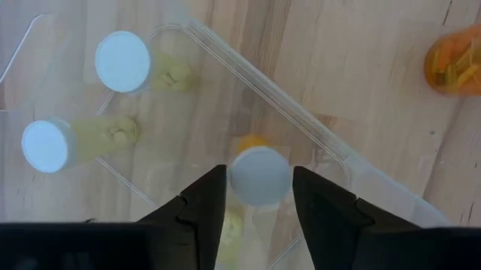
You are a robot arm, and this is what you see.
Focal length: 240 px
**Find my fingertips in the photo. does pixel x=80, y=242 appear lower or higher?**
lower

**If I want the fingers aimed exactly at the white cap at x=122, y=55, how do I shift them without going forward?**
63 mm left / 53 mm up

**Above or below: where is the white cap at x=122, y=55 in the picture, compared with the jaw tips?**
above

